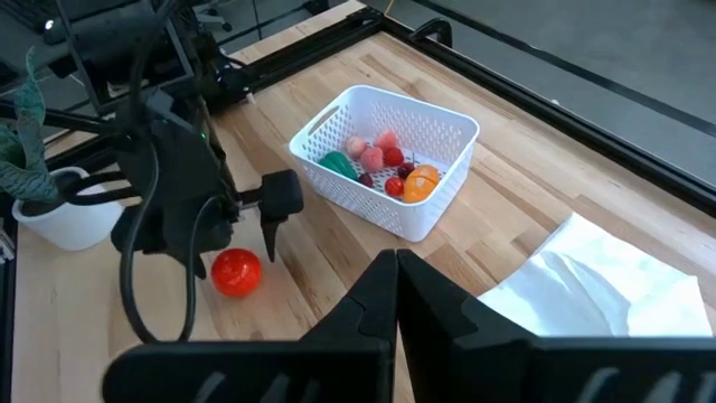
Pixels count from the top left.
1. depth from camera for the point at 63,161
approximately 0.620 m
2. Could you tell me how far apart the point at 455,47 and the point at 96,278 really are?
approximately 2.376 m
3. From where this photo was taken, how far away is the point at 96,278?
approximately 0.470 m
